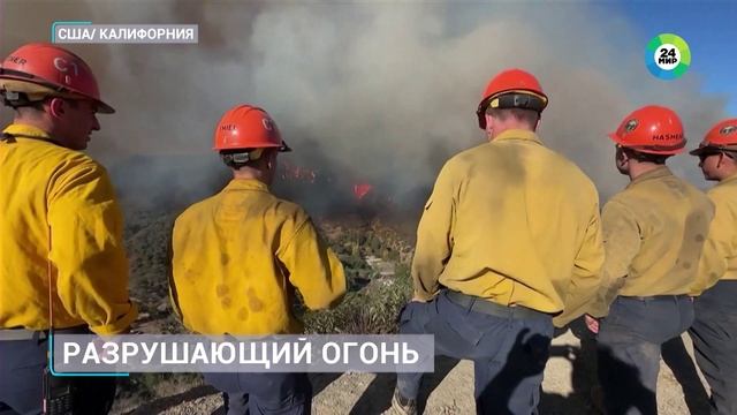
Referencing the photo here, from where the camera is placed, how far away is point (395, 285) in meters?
5.01

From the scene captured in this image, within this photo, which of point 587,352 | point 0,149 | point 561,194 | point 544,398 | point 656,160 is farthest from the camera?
point 587,352

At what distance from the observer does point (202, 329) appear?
5.83 feet

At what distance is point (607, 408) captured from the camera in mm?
2332

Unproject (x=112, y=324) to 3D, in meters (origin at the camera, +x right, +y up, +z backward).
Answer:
(-0.88, -0.40, -1.52)

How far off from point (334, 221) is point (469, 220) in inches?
382

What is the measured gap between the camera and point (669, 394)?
3.16m

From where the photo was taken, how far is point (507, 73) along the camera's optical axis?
197 centimetres

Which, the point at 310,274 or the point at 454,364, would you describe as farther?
the point at 454,364

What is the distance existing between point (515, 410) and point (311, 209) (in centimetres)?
964

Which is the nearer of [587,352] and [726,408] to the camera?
[726,408]

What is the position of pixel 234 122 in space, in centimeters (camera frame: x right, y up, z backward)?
(-56, 35, -184)

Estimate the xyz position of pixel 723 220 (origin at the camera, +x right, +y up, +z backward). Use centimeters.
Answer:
(192, -7, -239)

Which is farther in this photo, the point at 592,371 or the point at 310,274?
the point at 592,371

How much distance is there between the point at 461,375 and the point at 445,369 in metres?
0.13

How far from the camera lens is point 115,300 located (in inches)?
59.4

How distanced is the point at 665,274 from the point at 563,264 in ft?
2.57

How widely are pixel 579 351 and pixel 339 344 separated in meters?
2.03

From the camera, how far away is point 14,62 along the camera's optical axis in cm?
150

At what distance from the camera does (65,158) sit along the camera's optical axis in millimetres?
1390

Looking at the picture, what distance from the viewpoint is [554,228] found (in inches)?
69.0

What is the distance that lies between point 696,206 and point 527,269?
110 cm

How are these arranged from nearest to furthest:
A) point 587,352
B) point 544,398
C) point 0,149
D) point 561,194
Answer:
point 0,149 < point 561,194 < point 544,398 < point 587,352
